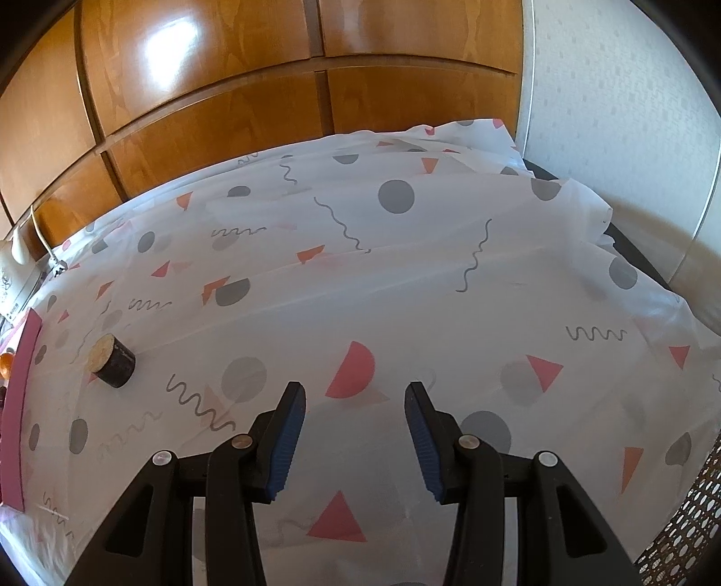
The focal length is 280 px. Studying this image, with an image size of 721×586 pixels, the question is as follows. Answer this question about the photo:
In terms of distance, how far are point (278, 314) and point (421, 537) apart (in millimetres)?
156

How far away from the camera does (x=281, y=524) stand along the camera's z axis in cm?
9.8

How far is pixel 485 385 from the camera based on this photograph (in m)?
0.138

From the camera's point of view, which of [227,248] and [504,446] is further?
[227,248]

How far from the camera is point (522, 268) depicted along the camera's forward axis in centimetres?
19.0

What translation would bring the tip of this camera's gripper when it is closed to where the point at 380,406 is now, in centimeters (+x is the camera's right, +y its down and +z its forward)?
(1.2, 1.1, 0.7)

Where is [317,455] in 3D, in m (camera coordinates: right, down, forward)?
(-0.018, 0.068, 0.121)

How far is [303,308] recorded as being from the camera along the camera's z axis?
0.598 ft

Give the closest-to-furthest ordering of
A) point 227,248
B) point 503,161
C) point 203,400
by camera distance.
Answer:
point 203,400 < point 227,248 < point 503,161

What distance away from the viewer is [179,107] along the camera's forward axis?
269 mm

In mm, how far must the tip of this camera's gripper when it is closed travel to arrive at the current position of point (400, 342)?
46

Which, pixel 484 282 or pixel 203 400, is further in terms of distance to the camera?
pixel 484 282

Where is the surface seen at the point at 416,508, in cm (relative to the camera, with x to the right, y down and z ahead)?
(2.8, 8.8, 10.1)

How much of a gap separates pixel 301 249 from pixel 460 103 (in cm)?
41.3

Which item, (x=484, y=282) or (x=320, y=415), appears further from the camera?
(x=484, y=282)

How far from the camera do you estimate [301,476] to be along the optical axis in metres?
0.115

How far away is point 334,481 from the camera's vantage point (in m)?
0.113

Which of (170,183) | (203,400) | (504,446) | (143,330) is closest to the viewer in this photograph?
(504,446)

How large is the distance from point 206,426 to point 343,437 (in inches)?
3.13

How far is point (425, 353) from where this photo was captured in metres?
0.155

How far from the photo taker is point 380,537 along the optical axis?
0.305 feet

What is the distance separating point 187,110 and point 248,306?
36.5cm

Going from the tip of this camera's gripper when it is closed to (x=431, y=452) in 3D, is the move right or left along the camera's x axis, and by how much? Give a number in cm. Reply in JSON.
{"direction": "right", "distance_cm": 2.3}

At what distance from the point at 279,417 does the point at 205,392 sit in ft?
0.294

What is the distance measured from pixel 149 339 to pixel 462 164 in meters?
0.386

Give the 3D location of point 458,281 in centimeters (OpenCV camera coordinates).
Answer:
(7.4, -2.3, 18.8)

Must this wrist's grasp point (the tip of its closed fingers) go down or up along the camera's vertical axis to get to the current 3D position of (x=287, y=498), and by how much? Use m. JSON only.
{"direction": "down", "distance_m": 0.050}
